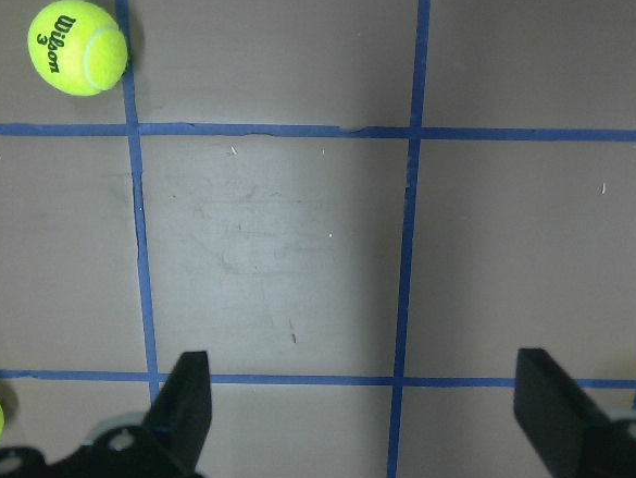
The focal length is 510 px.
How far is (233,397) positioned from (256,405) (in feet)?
0.078

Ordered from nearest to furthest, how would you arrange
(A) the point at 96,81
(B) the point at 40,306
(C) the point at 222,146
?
(A) the point at 96,81 → (C) the point at 222,146 → (B) the point at 40,306

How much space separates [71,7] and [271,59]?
0.146m

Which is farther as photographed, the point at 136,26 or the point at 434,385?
the point at 434,385

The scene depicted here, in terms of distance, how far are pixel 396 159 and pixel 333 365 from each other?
0.203 metres

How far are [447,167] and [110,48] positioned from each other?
0.280 m

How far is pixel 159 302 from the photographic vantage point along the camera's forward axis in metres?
0.472

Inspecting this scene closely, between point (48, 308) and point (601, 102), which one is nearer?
point (601, 102)

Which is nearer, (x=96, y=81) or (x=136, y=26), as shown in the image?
(x=96, y=81)

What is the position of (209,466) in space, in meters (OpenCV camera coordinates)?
(-0.111, 0.233, 0.523)

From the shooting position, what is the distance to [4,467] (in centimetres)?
9.1

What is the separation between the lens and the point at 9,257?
461mm

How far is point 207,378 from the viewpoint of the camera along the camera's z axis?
14.2 cm

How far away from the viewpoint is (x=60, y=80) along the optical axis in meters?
0.365

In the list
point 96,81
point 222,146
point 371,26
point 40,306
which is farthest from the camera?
point 40,306

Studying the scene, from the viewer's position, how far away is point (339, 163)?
43.3cm

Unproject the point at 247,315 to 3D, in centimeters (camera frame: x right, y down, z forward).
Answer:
(-6.6, 7.1, 47.4)

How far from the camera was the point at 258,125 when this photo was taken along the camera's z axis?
0.425m

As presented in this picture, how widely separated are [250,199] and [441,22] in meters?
0.213

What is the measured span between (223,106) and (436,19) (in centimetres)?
18.5

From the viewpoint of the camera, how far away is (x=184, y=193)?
0.442 meters

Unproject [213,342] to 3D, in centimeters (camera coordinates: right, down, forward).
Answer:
(-9.9, 9.8, 48.2)

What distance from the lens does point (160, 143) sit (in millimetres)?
430
